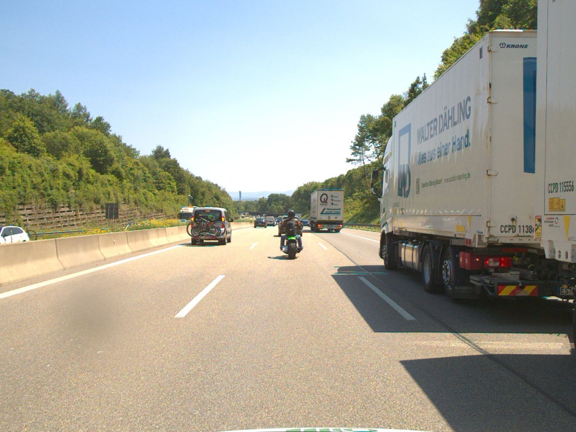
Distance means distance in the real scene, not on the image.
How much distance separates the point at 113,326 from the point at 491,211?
215 inches

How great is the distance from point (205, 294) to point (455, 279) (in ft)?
15.2

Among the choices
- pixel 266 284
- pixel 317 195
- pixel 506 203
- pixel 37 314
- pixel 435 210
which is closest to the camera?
pixel 506 203

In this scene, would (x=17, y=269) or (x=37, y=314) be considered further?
(x=17, y=269)

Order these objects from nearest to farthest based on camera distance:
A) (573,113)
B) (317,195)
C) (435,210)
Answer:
1. (573,113)
2. (435,210)
3. (317,195)

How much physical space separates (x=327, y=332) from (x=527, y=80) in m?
4.08

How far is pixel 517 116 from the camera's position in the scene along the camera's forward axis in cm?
749

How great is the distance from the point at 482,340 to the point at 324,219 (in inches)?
1874

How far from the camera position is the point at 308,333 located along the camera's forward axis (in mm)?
7579

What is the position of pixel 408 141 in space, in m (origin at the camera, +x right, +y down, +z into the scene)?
(2.83, -1.66, 13.61)

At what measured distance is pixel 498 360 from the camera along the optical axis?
245 inches

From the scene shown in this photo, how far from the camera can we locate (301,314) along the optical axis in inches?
353

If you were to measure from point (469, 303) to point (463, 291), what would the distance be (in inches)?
23.6

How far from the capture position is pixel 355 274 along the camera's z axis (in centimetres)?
1514

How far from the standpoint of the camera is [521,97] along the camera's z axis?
752 cm

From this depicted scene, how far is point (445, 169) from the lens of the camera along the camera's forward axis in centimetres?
1041

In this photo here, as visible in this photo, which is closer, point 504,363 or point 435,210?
point 504,363

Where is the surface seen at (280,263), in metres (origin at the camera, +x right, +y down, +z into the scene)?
(-0.23, 1.42, 18.22)

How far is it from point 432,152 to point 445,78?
1522mm

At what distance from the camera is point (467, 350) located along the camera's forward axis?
663 cm

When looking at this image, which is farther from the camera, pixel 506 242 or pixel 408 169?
pixel 408 169

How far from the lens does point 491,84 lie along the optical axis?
8.12 m

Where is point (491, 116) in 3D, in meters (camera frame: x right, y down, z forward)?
(2.87, -1.35, 8.15)
